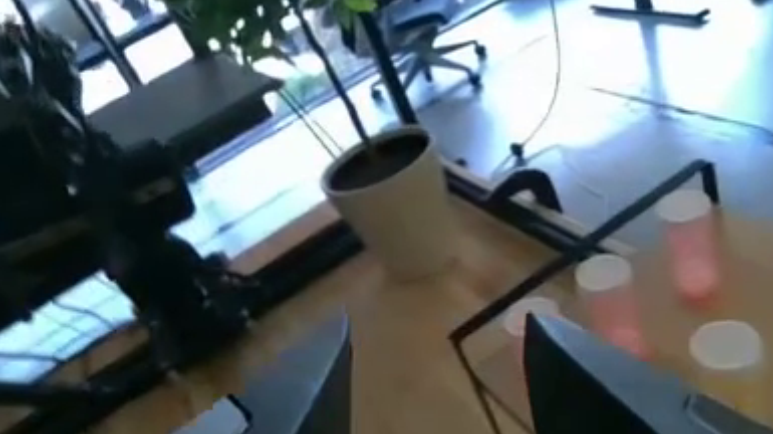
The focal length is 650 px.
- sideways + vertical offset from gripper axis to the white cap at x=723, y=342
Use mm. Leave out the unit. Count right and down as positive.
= +126, +81
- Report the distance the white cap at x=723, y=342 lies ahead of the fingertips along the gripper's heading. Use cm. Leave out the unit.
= 13.4
